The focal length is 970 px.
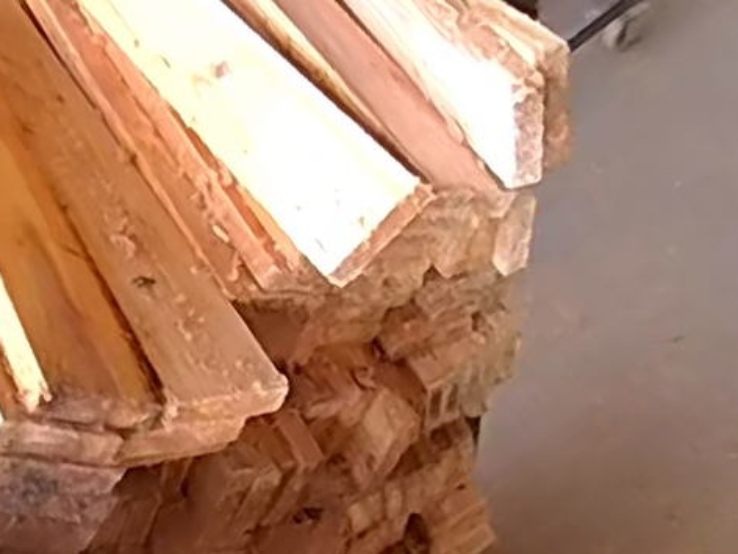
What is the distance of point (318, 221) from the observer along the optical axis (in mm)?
550

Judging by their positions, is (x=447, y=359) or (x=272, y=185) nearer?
(x=272, y=185)

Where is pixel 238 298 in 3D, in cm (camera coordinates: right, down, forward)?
(-7.9, 1.3, 58.9)

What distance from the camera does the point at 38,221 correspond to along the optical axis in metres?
0.550

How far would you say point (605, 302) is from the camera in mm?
2399

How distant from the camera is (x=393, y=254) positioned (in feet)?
1.921

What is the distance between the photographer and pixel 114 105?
71.3 centimetres

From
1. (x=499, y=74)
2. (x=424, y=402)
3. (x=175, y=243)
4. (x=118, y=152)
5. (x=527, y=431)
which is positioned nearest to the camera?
(x=499, y=74)

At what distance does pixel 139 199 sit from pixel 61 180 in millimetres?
50

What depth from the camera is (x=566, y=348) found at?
2339mm

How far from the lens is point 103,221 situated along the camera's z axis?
592 mm

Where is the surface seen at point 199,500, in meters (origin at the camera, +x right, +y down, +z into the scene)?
(-0.112, 0.147, 0.630)

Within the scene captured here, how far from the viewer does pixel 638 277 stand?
2430 millimetres

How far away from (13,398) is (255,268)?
0.647 ft

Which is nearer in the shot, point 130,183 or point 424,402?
point 130,183

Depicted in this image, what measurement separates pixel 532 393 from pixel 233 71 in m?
1.754

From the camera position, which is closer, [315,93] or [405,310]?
[315,93]

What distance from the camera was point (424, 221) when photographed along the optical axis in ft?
1.892

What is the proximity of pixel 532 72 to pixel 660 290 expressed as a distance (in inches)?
78.26

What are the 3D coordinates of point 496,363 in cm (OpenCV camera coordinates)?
(10.1, 6.9, 77.8)

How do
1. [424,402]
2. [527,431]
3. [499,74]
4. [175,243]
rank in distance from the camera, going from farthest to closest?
1. [527,431]
2. [424,402]
3. [175,243]
4. [499,74]

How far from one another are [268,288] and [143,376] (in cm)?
12.7

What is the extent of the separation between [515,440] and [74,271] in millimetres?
1781
